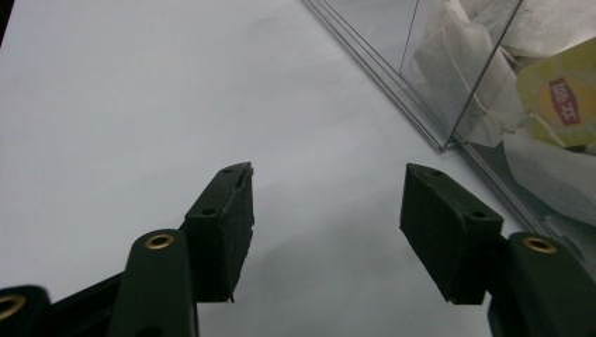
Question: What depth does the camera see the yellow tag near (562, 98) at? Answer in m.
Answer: 0.092 m.

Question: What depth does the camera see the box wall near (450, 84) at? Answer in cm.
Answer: 13.1 cm.

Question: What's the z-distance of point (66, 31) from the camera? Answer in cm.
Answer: 23.1 cm.

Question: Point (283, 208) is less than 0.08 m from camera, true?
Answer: No.

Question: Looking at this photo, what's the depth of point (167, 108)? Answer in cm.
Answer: 17.3 cm.

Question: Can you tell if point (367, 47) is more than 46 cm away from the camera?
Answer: No.

